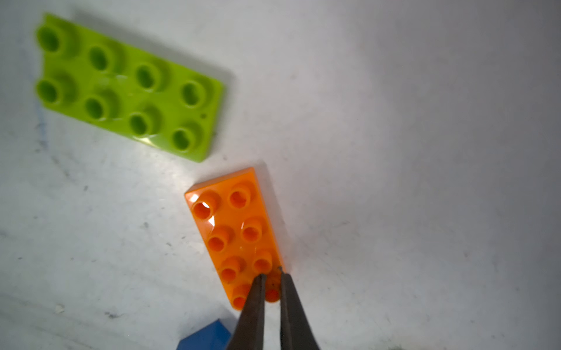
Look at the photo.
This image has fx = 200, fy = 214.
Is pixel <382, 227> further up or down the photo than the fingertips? up
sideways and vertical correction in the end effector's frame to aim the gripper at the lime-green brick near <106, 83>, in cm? left by 6.4 cm, then up by 8.4 cm
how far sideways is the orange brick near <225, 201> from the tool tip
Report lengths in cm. left by 2.2 cm
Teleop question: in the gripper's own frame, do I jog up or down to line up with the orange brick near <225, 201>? up
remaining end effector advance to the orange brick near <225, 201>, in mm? 8 mm
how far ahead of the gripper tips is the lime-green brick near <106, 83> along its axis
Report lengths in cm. 1.6 cm
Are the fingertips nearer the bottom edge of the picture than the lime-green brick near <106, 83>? yes
